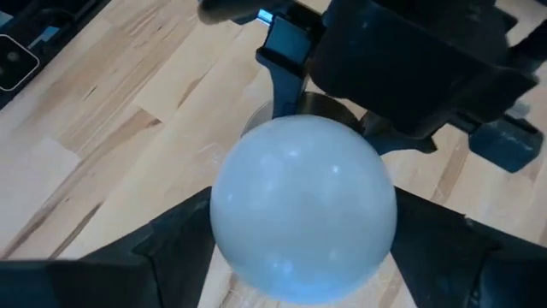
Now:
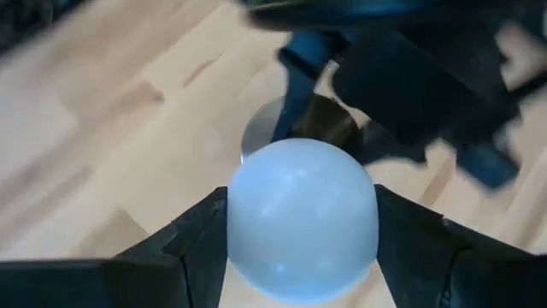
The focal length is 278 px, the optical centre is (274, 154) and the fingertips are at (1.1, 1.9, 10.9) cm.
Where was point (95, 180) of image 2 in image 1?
[102, 214]
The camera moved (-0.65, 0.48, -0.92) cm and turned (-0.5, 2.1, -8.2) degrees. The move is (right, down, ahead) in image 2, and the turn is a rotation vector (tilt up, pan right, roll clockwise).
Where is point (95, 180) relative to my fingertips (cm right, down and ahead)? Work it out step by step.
Same point in image 1: (102, 214)
Lens distortion: small
Without the rotation = (102, 214) rotated by (0.5, -2.1, 8.2) degrees = (81, 186)
Disparity in x = 81 − 95 = -14 px
Pixels from centre = 81 − 274 = -193 px
Depth = (focal length × move right − pixels from centre × move ahead) ÷ disparity = (278 × (-0.65) − (-193) × (-0.92)) ÷ (-14) = (-180.7 − 177.56) ÷ (-14) = -358.26 ÷ (-14) = 25.6 cm
Right of the camera ≈ -16.7 cm
Down from the camera ≈ 2.4 cm
Offset = (right, down, depth) − fingertips = (-16.7, 2.4, 25.6) − (1.1, 1.9, 10.9) = (-17.8, 0.5, 14.7) cm
Would closing now pinch that exact spot? no
